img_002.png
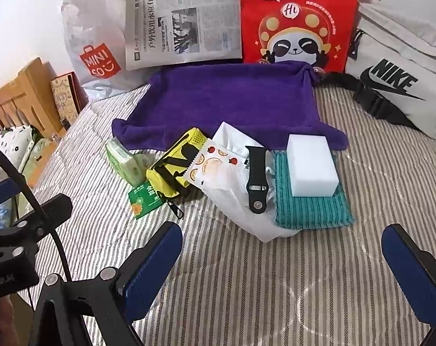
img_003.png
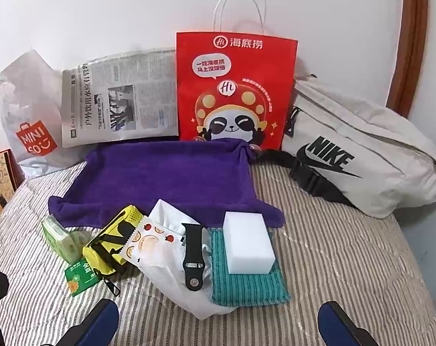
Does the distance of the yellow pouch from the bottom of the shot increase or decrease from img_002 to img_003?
decrease
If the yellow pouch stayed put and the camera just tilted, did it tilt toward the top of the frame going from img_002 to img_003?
yes
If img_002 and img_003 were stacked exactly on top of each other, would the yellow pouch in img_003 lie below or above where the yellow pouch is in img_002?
below
